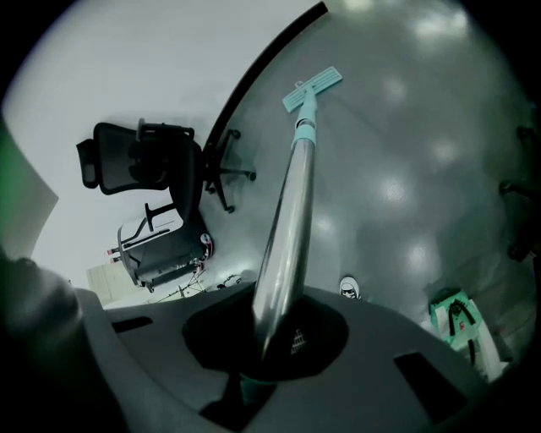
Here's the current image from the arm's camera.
quick check: pixel (275, 315) or pixel (360, 230) closer to cam?
Answer: Pixel (275, 315).
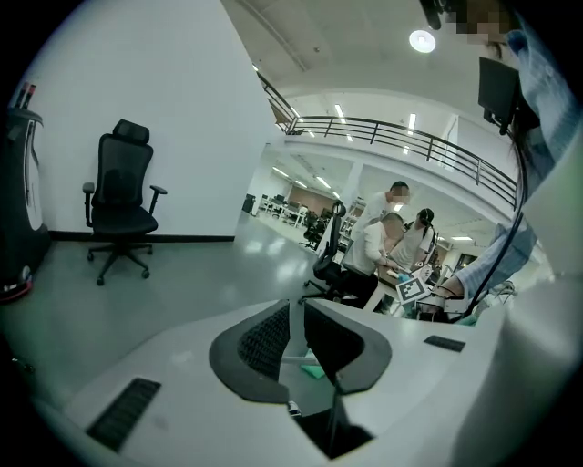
quick check: pixel (194, 276) or pixel (279, 166) closer to cam?
Answer: Pixel (194, 276).
